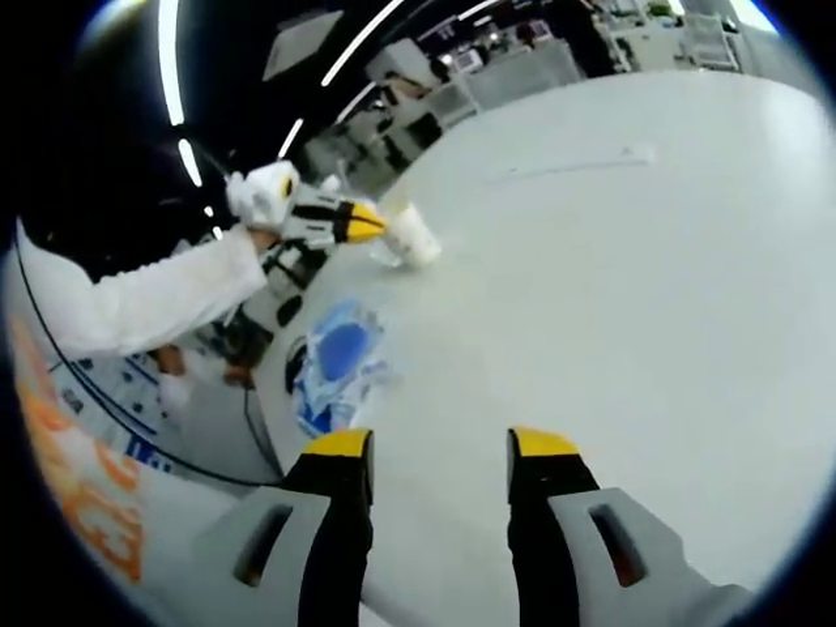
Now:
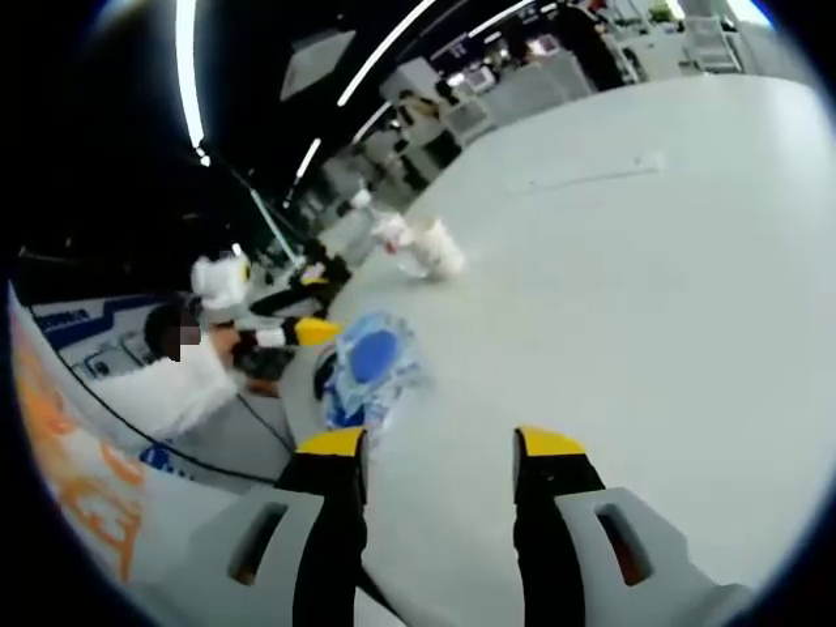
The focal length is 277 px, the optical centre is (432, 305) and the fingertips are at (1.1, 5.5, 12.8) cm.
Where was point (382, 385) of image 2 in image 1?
[348, 384]
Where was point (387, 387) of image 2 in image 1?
[353, 385]
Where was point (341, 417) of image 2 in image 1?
[309, 416]
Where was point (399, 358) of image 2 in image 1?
[368, 355]
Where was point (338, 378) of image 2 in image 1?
[307, 373]
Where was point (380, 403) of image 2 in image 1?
[346, 403]
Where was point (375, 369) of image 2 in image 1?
[343, 365]
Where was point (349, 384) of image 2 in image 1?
[317, 381]
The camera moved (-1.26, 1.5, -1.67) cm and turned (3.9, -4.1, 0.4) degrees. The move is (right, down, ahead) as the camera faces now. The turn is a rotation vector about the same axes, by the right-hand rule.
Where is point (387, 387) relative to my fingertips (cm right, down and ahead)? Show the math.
Match in image 1: (353, 385)
Lens distortion: too large to triangulate
Depth: about 27.8 cm
Right of the camera: about -4.7 cm
Down from the camera: about 8.6 cm
From the fingertips = (right, down, depth) - fingertips = (-4.7, 8.6, 27.8) - (1.1, 5.5, 12.8) = (-5.8, 3.1, 15.0) cm
Would closing now pinch that exact spot? no
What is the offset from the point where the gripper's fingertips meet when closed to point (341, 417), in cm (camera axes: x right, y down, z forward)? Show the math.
Match in image 1: (309, 416)
Lens distortion: too large to triangulate
Depth: about 33.4 cm
Right of the camera: about -12.2 cm
Down from the camera: about 15.0 cm
From the fingertips = (right, down, depth) - fingertips = (-12.2, 15.0, 33.4) - (1.1, 5.5, 12.8) = (-13.3, 9.5, 20.6) cm
Would closing now pinch that exact spot? no
